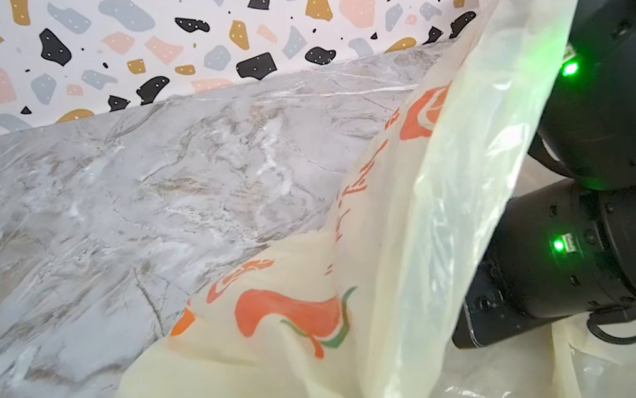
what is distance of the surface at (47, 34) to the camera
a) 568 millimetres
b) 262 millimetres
a)
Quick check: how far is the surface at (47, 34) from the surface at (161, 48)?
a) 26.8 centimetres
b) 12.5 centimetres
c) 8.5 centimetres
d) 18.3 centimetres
b)
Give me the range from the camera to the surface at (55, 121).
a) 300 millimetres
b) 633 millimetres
b)
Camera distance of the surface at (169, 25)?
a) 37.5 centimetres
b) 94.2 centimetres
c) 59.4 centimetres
c)
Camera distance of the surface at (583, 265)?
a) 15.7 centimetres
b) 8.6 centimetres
a)
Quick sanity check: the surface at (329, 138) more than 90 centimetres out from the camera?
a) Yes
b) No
b)
